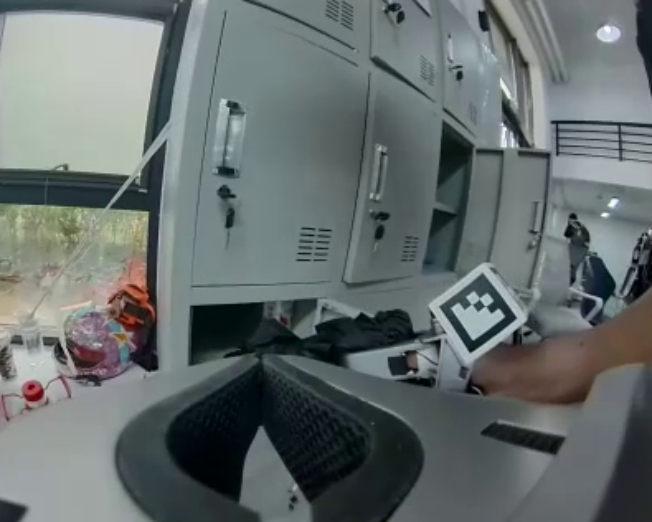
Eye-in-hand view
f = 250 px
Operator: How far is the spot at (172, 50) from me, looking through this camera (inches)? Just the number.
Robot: 26.0
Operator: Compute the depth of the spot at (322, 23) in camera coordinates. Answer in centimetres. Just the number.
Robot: 34.4
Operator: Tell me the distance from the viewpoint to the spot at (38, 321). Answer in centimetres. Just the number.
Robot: 54.0
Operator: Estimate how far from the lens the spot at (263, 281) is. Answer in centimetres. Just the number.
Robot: 39.9
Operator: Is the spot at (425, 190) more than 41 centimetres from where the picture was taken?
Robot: Yes
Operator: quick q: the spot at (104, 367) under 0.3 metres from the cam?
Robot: No
